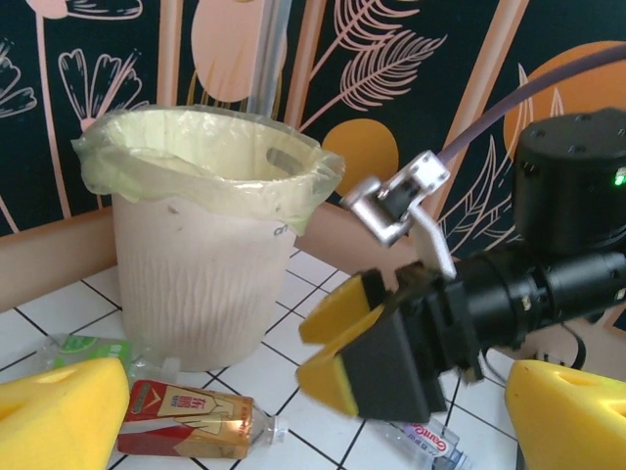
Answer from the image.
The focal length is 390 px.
the bin - width (centimeters): 26.5
viewer distance to the bin (centimeters): 38.0
